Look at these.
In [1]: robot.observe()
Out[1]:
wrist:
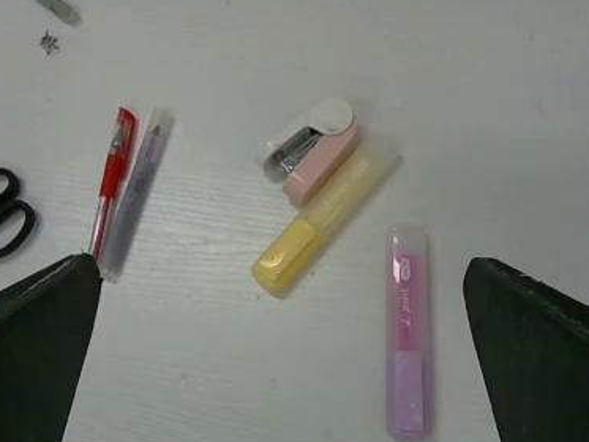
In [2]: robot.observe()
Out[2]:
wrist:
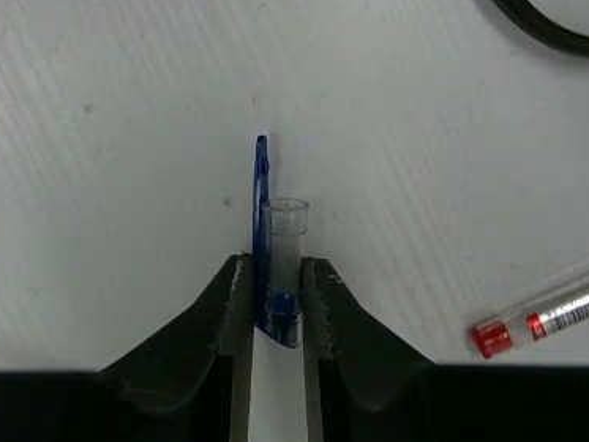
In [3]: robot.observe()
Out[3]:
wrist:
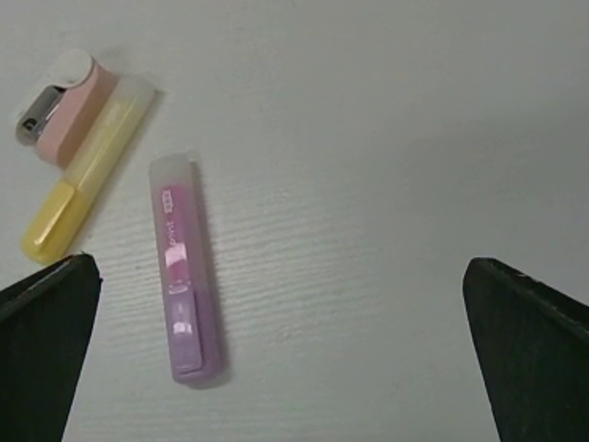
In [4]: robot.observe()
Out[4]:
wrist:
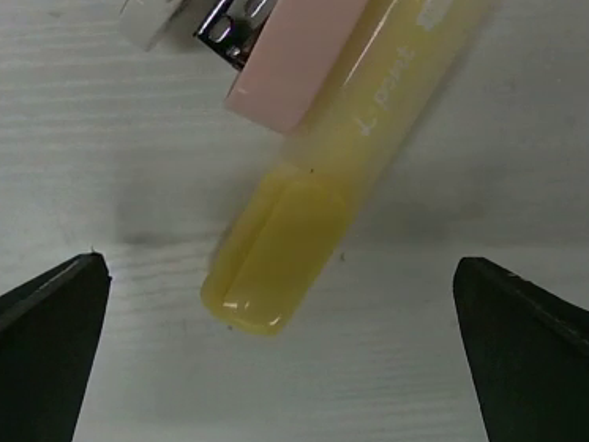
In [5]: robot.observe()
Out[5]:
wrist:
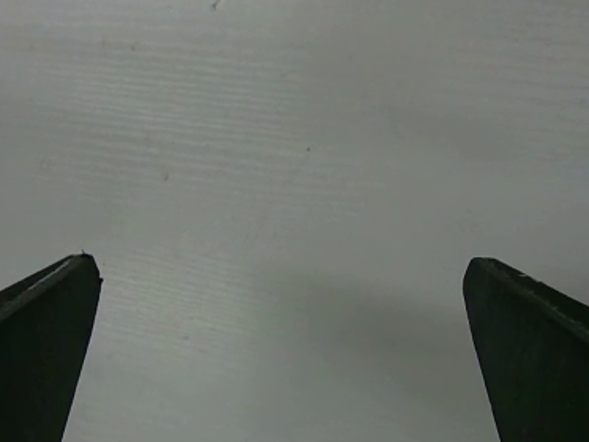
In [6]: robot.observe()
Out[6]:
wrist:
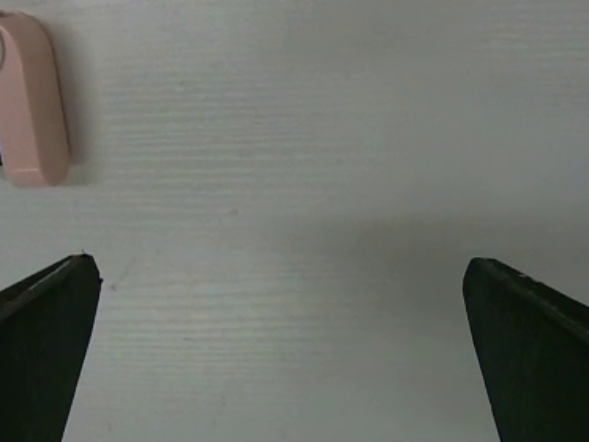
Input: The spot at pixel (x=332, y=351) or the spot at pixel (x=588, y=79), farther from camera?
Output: the spot at pixel (x=332, y=351)
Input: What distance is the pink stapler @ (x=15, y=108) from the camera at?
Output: around 8.4 inches
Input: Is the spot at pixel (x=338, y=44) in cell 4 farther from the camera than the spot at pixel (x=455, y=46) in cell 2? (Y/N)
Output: N
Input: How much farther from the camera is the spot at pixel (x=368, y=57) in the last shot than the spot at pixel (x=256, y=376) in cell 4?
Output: 1.3 inches
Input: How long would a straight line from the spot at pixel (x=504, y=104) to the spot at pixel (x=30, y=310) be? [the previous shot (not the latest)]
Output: around 6.6 inches
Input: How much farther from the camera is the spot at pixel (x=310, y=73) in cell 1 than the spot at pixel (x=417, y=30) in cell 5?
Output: 8.0 inches
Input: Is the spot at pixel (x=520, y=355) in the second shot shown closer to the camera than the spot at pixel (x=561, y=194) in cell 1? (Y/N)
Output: Y
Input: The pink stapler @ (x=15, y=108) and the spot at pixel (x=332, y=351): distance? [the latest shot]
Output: around 5.8 inches
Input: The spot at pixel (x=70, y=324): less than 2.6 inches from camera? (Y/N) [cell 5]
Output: N
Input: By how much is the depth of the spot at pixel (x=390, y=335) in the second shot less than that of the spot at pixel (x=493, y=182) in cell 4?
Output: 2.2 inches
